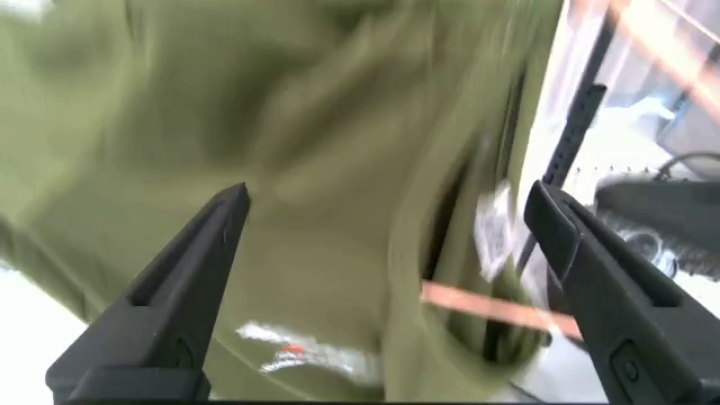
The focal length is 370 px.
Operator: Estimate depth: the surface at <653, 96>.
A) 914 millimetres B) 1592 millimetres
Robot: B)
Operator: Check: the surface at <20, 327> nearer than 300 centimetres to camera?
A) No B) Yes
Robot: B)
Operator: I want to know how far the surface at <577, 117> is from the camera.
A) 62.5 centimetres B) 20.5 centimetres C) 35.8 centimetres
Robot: A)
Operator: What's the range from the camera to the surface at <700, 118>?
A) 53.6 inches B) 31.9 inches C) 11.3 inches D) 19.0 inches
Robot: A)
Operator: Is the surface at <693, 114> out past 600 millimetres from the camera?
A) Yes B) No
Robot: A)
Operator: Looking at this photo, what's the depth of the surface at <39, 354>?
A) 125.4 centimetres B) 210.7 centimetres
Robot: A)
